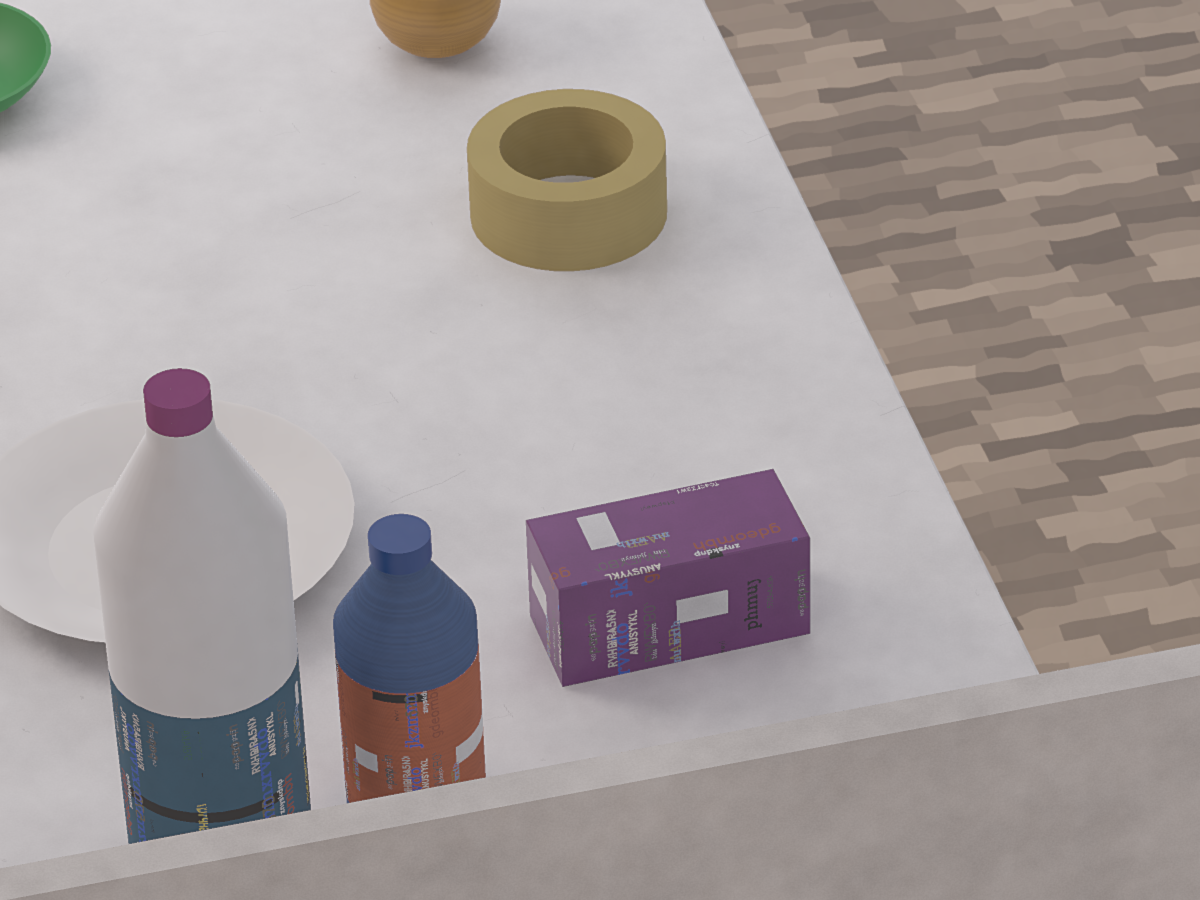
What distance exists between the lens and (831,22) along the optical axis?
4.604 metres

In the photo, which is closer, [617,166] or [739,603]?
[739,603]

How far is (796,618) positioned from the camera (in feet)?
8.405

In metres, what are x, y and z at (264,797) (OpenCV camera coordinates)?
(-0.156, 0.162, 2.338)

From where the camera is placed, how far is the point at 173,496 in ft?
7.353

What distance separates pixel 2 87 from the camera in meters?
2.982

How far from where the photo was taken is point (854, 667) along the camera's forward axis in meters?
2.550

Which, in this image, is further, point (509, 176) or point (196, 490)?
point (509, 176)

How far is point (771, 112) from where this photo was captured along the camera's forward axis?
449.1 centimetres

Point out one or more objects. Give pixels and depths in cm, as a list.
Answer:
- bottle [407,670]: 237.6 cm

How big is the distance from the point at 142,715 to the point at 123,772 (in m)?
0.056

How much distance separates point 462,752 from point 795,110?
2132mm

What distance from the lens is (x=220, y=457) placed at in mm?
2248

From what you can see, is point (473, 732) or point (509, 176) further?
point (509, 176)

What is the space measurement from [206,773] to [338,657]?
11.2 cm

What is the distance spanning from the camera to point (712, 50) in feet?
9.843

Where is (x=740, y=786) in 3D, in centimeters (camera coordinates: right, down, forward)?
(6.1, 14.5, 216.5)

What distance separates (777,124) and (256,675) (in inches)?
88.20
